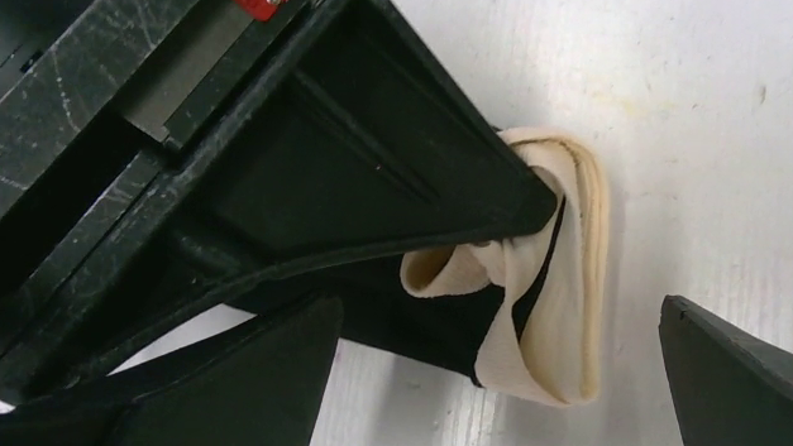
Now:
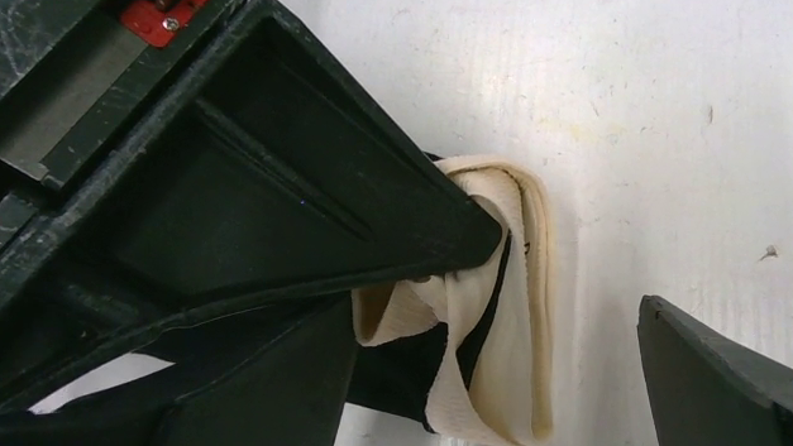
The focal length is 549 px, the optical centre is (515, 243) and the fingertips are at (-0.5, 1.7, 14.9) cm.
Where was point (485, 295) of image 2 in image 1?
[538, 261]
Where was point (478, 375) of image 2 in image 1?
[529, 336]
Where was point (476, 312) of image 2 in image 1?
[529, 277]
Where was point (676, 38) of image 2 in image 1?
[732, 15]
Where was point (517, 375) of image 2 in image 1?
[567, 338]
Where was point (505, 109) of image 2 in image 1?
[559, 81]
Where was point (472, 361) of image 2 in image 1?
[522, 323]
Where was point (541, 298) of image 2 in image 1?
[592, 267]
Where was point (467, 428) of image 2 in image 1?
[516, 384]
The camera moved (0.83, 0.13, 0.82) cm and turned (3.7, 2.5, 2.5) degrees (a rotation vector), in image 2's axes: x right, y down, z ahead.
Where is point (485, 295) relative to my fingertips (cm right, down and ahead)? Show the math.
In image 1: (538, 261)
Lens distortion: small
Corrected for the turn = (538, 261) rotated by (-3.7, -2.5, -2.5) degrees = (516, 296)
Parallax in x = 516 - 485 = 31 px
Pixels from centre = 516 - 515 = 1 px
Depth = (focal length * move right - pixels from centre * move ahead) / parallax = (549 * 0.83 - 1 * 0.82) / 31 = (455.67 - 0.82) / 31 = 454.85 / 31 = 14.7 cm
Right of the camera = (x - centre x) * depth / focal length = (485 - 515) * 14.7 / 549 = -0.8 cm
Down from the camera = (y - centre y) * depth / focal length = (295 - 243) * 14.7 / 549 = 1.4 cm
From the fingertips = (right, down, depth) - fingertips = (-0.8, 1.4, 14.7) - (-0.5, 1.7, 14.9) = (-0.3, -0.3, -0.2) cm
Between the fingers? yes
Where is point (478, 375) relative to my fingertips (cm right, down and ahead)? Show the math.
In image 1: (529, 336)
Lens distortion: small
Corrected for the turn = (529, 336) rotated by (-3.7, -2.5, -2.5) degrees = (510, 373)
Parallax in x = 510 - 478 = 32 px
Pixels from centre = 510 - 515 = -5 px
Depth = (focal length * move right - pixels from centre * move ahead) / parallax = (549 * 0.83 - (-5) * 0.82) / 32 = (455.67 - (-4.1)) / 32 = 459.77 / 32 = 14.4 cm
Right of the camera = (x - centre x) * depth / focal length = (478 - 515) * 14.4 / 549 = -1.0 cm
Down from the camera = (y - centre y) * depth / focal length = (375 - 243) * 14.4 / 549 = 3.5 cm
From the fingertips = (right, down, depth) - fingertips = (-1.0, 3.5, 14.4) - (-0.5, 1.7, 14.9) = (-0.5, 1.8, -0.5) cm
Between the fingers? yes
